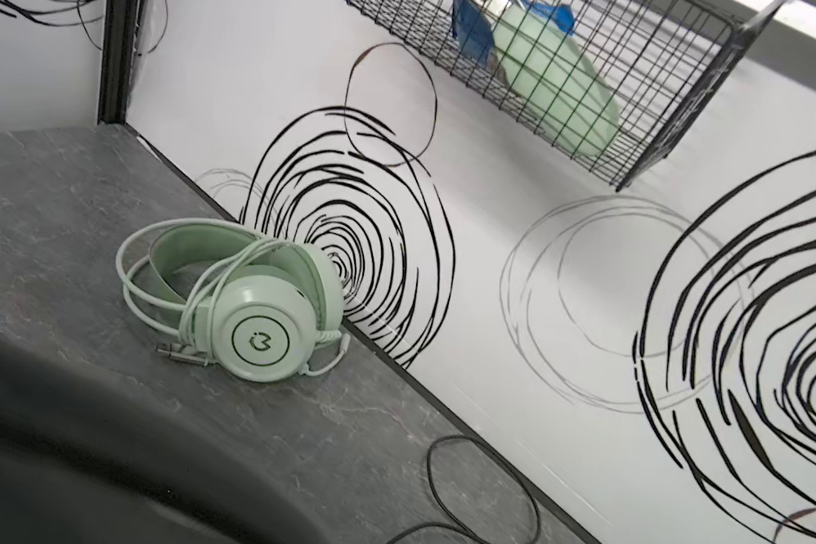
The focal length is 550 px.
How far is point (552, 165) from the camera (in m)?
0.51
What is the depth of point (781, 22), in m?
0.38
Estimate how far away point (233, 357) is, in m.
0.49
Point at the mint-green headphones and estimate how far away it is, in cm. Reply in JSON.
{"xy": [259, 312], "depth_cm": 47.2}
